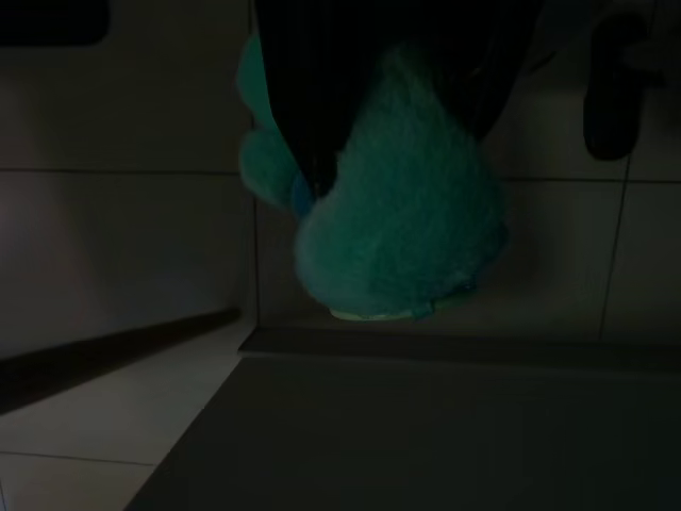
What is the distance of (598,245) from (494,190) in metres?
0.706

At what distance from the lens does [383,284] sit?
0.073 m

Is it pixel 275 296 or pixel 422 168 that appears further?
pixel 275 296

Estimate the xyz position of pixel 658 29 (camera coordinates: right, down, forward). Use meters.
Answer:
(0.433, -0.321, 0.583)

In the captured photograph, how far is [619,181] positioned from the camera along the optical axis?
0.640 meters

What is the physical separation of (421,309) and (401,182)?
0.082ft

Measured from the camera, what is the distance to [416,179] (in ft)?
0.217

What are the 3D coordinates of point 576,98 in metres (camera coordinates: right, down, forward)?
(0.341, -0.240, 0.618)

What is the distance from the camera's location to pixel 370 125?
68 mm

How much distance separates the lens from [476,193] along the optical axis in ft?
0.225

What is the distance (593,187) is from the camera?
0.646m

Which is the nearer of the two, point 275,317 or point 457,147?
point 457,147

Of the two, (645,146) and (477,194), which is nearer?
(477,194)

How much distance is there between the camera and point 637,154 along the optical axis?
2.064 ft

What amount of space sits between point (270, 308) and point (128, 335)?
30.6cm

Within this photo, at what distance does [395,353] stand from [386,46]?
0.630 m

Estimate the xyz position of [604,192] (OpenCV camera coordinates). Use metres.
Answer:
(0.400, -0.107, 0.646)

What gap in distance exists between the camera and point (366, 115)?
68mm

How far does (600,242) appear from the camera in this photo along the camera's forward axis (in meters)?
0.666

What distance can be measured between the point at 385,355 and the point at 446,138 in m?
0.622
